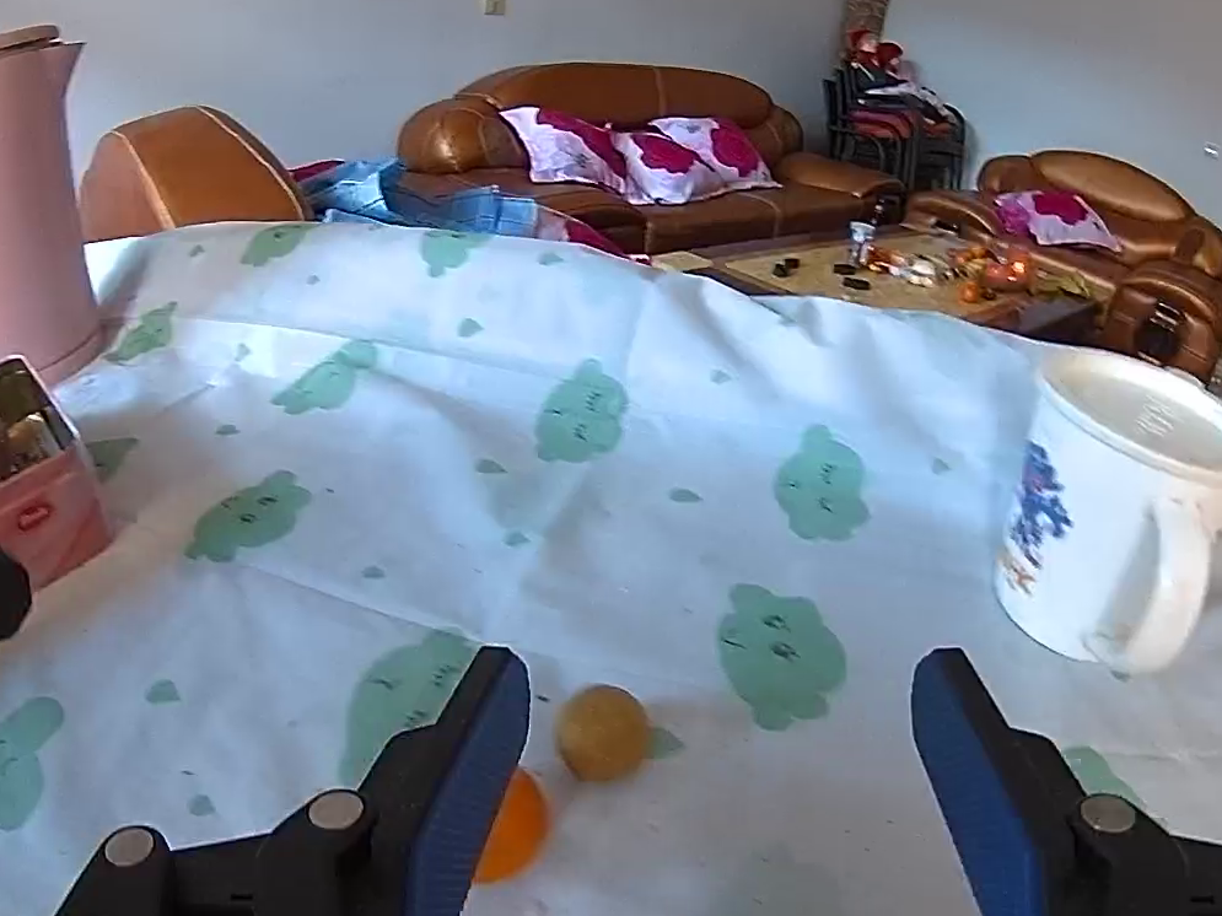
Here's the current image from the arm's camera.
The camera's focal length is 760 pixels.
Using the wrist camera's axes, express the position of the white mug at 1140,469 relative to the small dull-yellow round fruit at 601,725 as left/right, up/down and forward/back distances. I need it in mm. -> Right 166 millimeters, up 67 millimeters, forward 26 millimeters.
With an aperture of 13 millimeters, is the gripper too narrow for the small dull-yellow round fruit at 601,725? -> Yes.
